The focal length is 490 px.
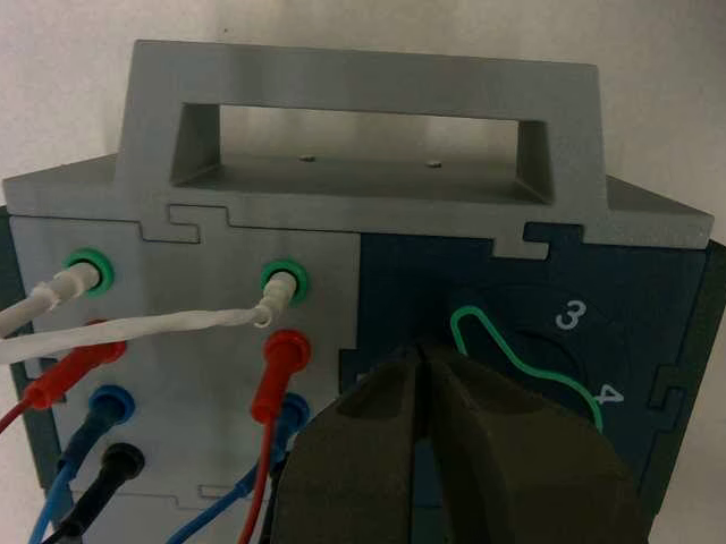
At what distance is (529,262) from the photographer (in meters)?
0.137

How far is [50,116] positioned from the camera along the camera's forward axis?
214 mm

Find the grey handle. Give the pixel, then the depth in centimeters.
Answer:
[363, 82], 12.3 centimeters

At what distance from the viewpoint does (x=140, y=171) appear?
13.4cm

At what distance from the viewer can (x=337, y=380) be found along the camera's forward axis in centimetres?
15.4

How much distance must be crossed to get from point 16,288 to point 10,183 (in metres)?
0.031

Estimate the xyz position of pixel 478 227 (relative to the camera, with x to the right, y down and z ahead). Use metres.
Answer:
(0.032, -0.012, 0.135)

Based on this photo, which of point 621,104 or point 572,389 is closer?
point 572,389

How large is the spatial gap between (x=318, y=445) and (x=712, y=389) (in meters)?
0.258

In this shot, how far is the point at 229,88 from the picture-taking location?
12.5 centimetres

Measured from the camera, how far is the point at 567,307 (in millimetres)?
142

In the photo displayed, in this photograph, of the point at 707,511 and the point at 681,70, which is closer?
the point at 681,70

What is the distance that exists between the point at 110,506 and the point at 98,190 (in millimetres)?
114

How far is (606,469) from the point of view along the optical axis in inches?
2.72

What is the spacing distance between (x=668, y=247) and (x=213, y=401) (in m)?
0.144

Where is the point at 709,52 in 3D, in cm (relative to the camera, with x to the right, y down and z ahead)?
(14.2, -9.0, 19.2)

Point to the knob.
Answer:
[497, 351]

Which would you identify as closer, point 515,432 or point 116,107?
point 515,432

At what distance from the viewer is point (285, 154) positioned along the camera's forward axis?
8.44 inches
